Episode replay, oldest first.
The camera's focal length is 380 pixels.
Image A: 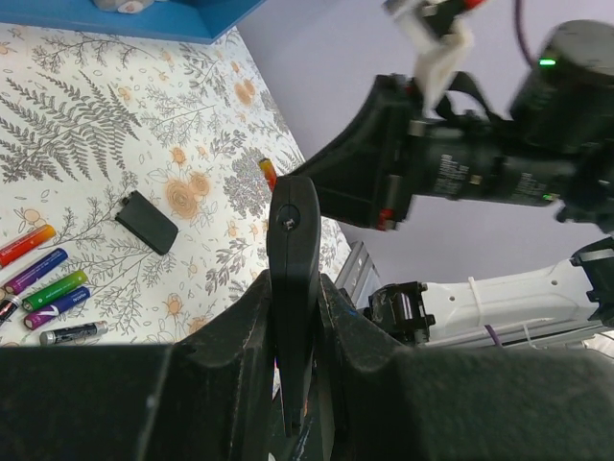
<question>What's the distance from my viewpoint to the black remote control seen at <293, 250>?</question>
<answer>9.3 cm</answer>
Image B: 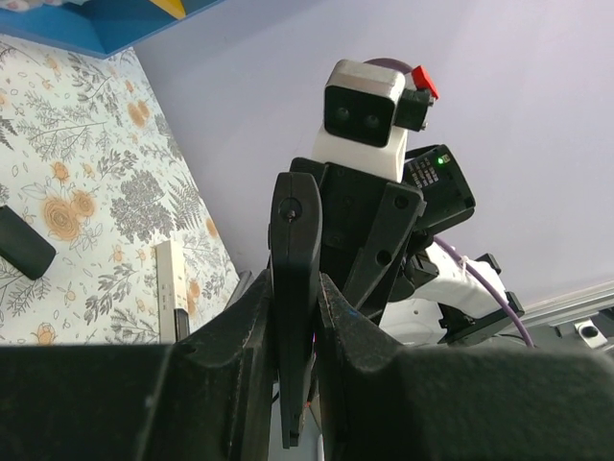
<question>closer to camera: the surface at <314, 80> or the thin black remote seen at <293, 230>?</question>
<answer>the thin black remote seen at <293, 230></answer>
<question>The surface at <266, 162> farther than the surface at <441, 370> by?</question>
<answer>72.4 cm</answer>
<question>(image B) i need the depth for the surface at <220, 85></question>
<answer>72.1 cm</answer>
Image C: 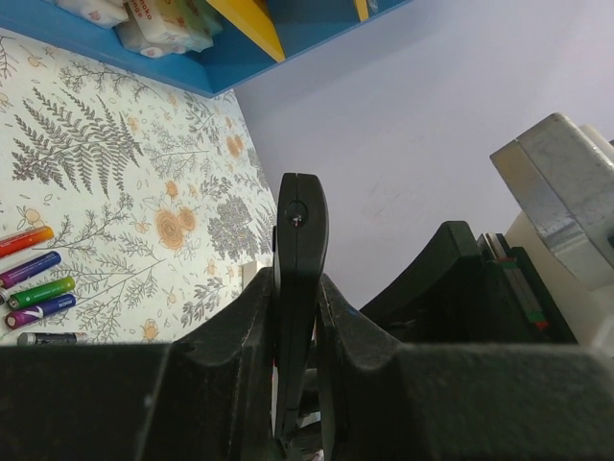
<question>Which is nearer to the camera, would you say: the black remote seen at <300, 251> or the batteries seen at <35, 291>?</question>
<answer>the black remote</answer>
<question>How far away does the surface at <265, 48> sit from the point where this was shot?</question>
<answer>50.6 cm</answer>
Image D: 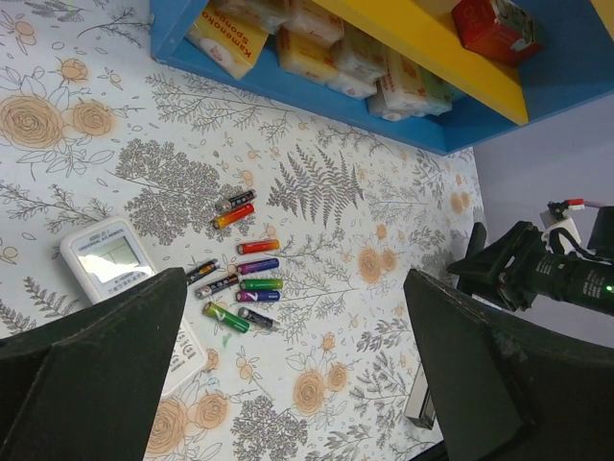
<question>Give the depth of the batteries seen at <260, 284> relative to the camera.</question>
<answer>34.7 cm</answer>
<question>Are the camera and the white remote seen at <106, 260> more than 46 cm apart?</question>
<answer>no</answer>
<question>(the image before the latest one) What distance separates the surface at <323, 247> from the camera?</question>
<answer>9.5 cm</answer>
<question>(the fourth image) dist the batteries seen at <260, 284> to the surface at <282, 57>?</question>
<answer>24.9 cm</answer>
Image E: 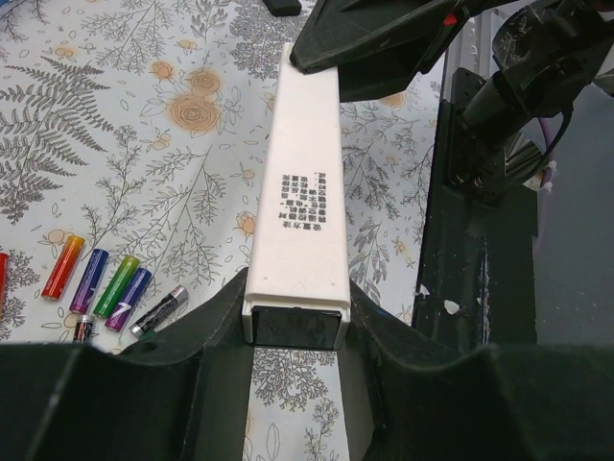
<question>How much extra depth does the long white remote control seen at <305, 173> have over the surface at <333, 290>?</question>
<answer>2.8 cm</answer>
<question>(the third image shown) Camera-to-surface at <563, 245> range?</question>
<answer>9.6 cm</answer>
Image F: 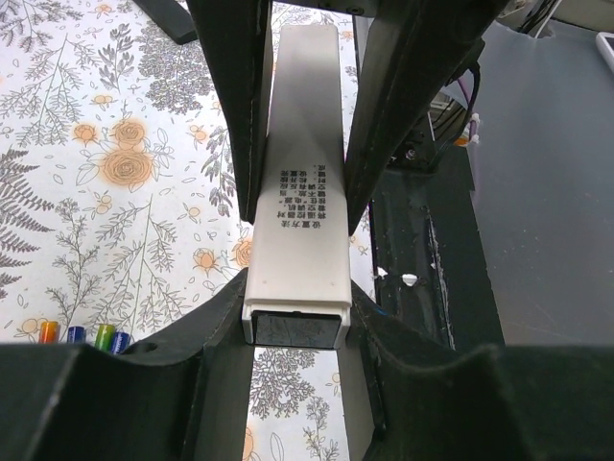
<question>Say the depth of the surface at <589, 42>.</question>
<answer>63.9 cm</answer>
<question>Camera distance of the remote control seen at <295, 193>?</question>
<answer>12.1 cm</answer>
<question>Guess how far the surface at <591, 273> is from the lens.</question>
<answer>40.6 cm</answer>
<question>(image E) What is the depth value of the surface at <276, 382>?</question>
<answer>25.5 cm</answer>
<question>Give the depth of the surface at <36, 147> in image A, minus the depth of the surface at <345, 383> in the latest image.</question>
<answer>17.1 cm</answer>
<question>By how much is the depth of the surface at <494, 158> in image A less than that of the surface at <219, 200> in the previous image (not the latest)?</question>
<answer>5.3 cm</answer>
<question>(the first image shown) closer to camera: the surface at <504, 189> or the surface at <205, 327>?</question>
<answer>the surface at <205, 327></answer>
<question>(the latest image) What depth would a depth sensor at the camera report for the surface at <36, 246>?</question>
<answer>29.7 cm</answer>
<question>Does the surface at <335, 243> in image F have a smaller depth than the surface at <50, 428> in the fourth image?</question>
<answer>no</answer>
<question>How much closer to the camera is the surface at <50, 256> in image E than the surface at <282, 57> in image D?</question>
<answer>16.1 cm</answer>
